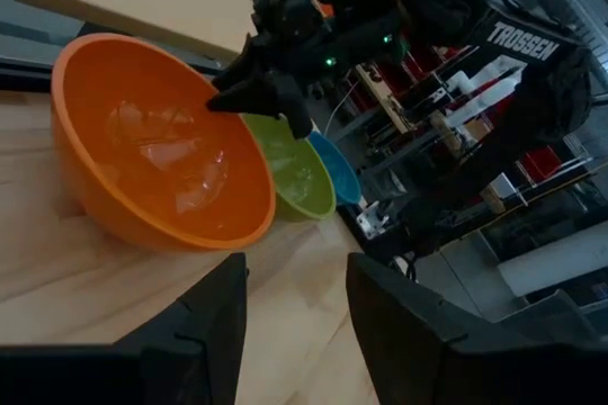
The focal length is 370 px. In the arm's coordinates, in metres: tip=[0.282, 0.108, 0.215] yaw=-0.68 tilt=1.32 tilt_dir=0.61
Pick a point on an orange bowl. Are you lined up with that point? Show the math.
Orange bowl: at (159, 163)
Spot straight below the gripper: below the picture
Offset right in the picture ≈ 0.008 m
Offset up in the picture ≈ 0.247 m
Picture right, in the arm's axes = (cos(yaw), sin(yaw)) = (cos(-0.68), sin(-0.68)) = (0.778, -0.629)
Picture up, in the arm's axes = (-sin(yaw), cos(yaw)) = (0.629, 0.778)
Move = offset right × picture right + offset up × picture up = 0.008 × (0.778, -0.629) + 0.247 × (0.629, 0.778) = (0.162, 0.187) m
New position = tip + move = (0.282, 0.108) + (0.162, 0.187) = (0.444, 0.295) m
Length of the move = √(0.162² + 0.187²) = 0.247 m
Lined up (within 0.02 m)? 0.247 ≥ 0.02, so no
